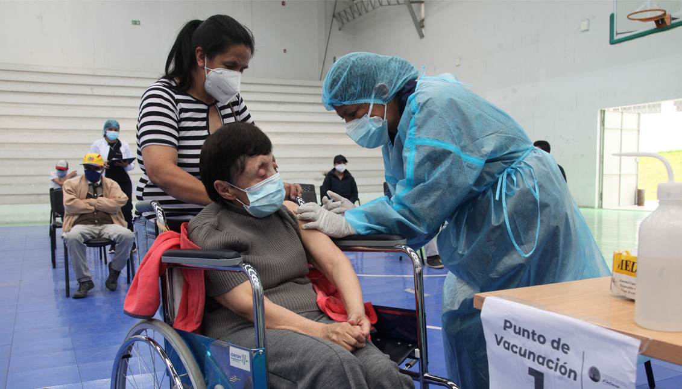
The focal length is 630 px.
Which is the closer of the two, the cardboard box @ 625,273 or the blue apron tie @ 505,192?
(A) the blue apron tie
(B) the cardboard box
(B) the cardboard box
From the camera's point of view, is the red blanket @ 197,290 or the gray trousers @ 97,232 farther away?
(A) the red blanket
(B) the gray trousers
(B) the gray trousers
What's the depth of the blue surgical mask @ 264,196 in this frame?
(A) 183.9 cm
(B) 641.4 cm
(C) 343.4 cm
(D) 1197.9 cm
(A) 183.9 cm
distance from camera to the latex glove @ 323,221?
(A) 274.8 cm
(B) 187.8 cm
(B) 187.8 cm
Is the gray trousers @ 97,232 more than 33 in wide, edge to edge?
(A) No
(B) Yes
(A) No
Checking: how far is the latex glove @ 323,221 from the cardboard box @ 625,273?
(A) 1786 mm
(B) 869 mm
(B) 869 mm
